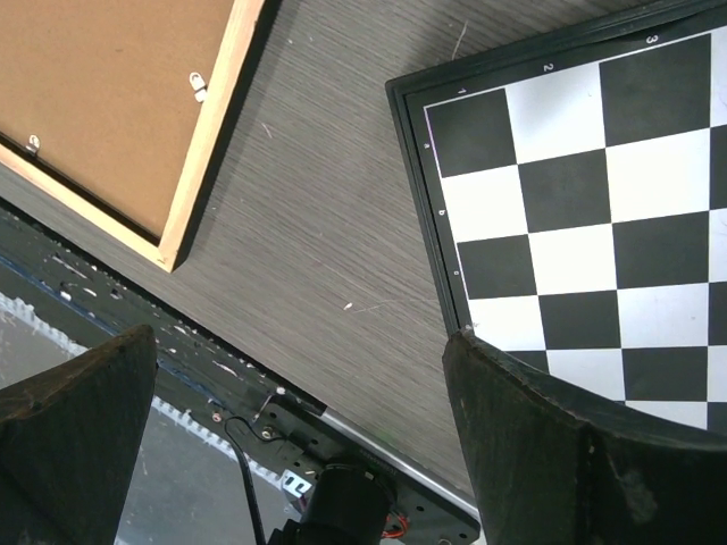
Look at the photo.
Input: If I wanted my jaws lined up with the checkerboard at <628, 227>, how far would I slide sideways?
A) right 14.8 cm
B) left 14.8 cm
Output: A
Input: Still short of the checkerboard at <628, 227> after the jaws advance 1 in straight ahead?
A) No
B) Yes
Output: B
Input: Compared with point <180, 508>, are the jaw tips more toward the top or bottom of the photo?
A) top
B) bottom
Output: A
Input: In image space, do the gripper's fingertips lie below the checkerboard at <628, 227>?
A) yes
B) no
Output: A
